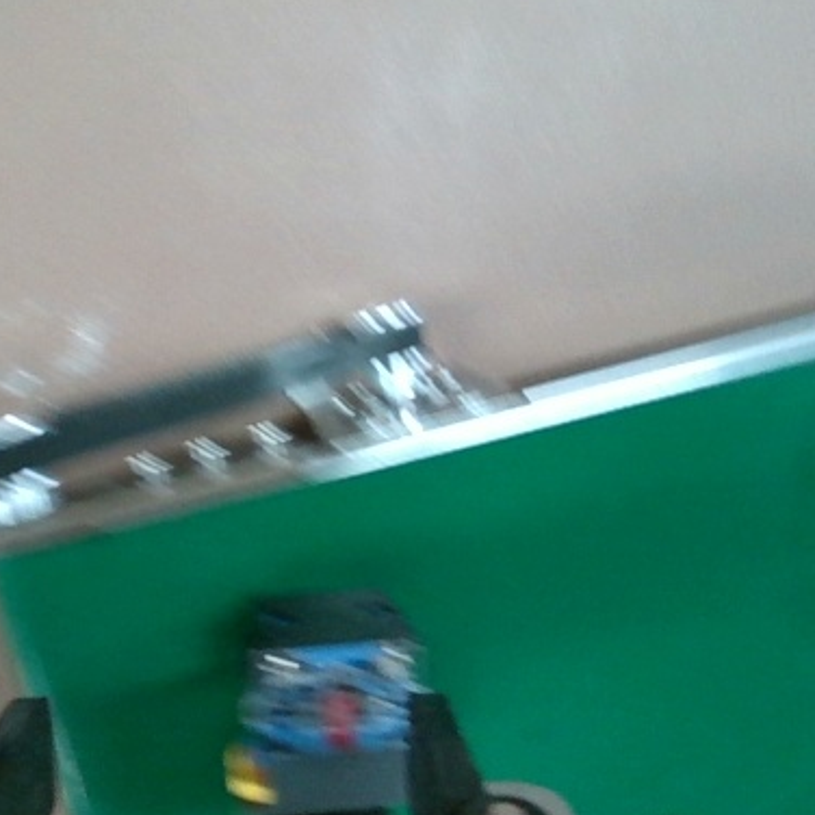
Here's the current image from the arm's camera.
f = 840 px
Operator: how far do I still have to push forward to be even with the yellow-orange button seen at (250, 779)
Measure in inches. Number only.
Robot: 0.6
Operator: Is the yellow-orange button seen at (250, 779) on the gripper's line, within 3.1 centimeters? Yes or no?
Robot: yes
